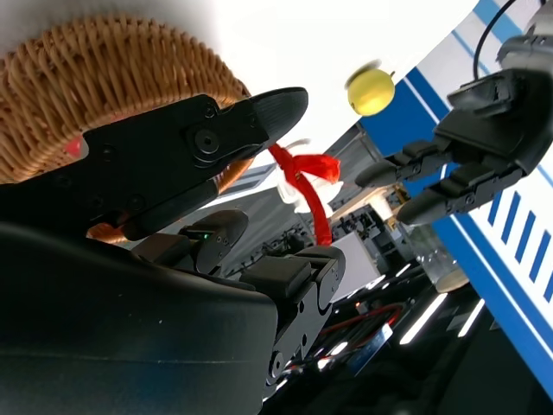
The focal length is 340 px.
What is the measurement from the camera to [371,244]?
6.64m

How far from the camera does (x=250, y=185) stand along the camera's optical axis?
706 mm

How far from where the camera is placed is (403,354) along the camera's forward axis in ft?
14.85

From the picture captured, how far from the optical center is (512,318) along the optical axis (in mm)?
1080

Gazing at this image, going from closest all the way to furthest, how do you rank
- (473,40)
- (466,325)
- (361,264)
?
(473,40) < (361,264) < (466,325)

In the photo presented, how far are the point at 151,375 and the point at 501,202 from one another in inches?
46.86

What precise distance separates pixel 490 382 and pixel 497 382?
0.207ft

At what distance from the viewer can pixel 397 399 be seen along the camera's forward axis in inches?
149.07

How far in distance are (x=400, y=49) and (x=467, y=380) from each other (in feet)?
13.18

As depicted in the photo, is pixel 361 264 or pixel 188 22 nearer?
pixel 188 22

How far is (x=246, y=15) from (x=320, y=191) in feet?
1.08

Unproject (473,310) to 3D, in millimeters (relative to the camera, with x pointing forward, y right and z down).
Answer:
(4512, 2605, 1348)

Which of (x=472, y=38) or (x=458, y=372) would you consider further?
(x=458, y=372)

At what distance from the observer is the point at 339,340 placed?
547.4 centimetres

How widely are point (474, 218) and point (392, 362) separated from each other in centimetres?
403.7

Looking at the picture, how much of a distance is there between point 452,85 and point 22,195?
123.5cm

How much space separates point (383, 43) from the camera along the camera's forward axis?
1.494 feet

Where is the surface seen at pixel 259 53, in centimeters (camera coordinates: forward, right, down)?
(33.2, -1.9, -15.4)

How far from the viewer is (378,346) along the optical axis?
4.94 m

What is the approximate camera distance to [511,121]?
0.987 feet

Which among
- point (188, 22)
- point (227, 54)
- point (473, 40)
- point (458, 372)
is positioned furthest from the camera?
point (458, 372)

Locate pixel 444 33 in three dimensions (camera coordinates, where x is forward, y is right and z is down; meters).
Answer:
(0.527, 0.259, -0.277)
